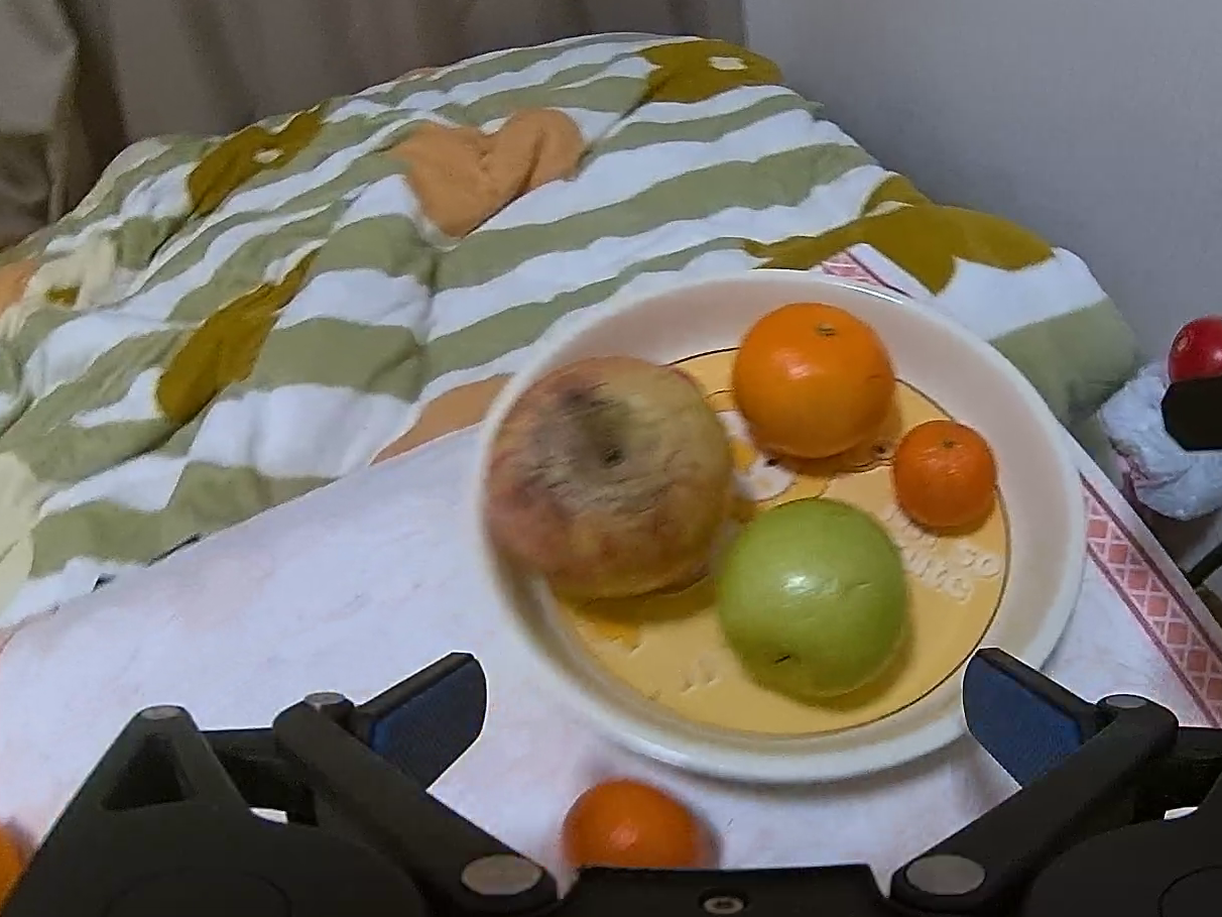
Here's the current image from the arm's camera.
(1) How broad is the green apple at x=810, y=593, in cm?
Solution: Around 5.3 centimetres.
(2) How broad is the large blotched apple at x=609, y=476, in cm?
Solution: Around 7.2 centimetres.
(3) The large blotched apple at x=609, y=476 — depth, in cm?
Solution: Around 19.8 centimetres.
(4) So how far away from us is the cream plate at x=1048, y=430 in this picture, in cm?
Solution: Around 24.6 centimetres.
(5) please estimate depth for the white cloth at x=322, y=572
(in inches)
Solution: Around 9.8 inches.
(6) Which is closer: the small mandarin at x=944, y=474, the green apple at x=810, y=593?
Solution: The green apple.
